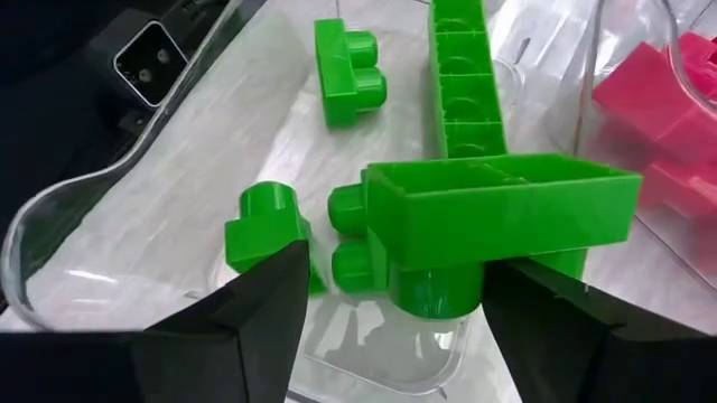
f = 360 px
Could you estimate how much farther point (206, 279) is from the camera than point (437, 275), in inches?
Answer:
4.9 in.
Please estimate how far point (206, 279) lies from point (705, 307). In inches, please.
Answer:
10.7 in.
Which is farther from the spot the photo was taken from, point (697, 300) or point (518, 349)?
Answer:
Point (697, 300).
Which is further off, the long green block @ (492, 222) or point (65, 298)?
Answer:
Point (65, 298).
